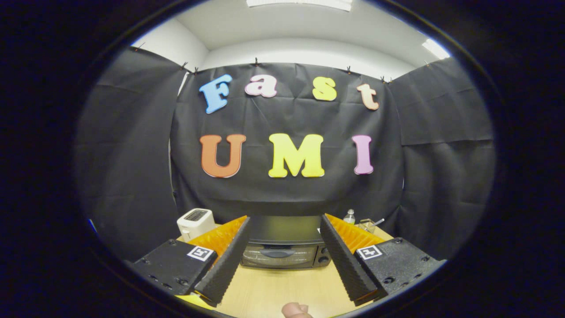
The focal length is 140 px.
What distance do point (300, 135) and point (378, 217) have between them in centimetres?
90.0

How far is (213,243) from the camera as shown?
0.08 meters

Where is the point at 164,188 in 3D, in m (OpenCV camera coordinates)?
(-0.811, 0.182, 0.693)

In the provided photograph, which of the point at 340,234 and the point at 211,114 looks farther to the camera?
the point at 211,114

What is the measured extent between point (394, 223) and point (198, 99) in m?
1.97

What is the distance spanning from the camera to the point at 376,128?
2.992 ft

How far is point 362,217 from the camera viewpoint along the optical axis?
0.86 meters

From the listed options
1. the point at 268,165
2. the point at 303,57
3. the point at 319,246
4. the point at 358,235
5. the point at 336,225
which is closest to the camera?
the point at 358,235

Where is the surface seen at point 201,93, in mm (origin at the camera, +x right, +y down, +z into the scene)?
(-667, -638, 854)

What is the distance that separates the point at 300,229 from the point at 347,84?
4.136ft

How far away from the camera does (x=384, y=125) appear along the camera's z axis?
3.050ft

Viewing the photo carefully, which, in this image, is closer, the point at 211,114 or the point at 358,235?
the point at 358,235

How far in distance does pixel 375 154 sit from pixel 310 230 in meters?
0.80

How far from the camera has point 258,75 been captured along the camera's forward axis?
2.979ft

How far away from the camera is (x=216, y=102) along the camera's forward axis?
858mm

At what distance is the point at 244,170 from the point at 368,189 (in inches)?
32.79

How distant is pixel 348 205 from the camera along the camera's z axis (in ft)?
2.82

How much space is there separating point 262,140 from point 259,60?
91.2cm

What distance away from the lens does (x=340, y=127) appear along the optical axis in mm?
925

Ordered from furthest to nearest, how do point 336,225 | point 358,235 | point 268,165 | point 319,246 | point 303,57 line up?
point 303,57, point 268,165, point 319,246, point 336,225, point 358,235

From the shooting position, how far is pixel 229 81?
0.89m

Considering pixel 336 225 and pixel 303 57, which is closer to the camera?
pixel 336 225

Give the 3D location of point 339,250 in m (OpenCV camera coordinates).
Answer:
(0.039, 0.071, 0.083)
